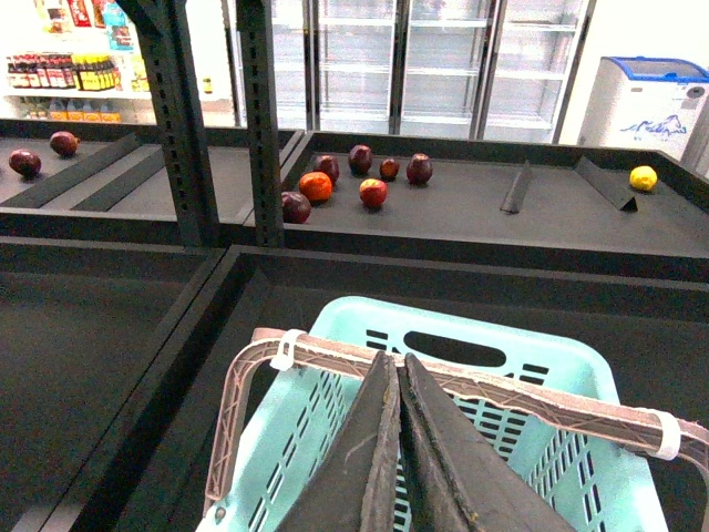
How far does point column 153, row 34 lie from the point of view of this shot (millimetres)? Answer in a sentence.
The distance from the camera to point column 153, row 34 is 661 mm.
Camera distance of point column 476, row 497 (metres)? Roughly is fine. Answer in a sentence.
From the lens, point column 476, row 497 is about 0.06 m away.
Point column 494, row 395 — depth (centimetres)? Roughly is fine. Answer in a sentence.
Point column 494, row 395 appears at a camera distance of 24 cm.
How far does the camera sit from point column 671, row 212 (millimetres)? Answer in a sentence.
In camera coordinates, point column 671, row 212 has a depth of 1218 mm.
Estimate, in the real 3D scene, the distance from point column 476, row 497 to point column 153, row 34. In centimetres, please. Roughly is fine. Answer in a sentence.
The segment joining point column 476, row 497 and point column 153, row 34 has a length of 78 cm.
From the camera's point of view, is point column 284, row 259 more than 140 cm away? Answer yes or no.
No
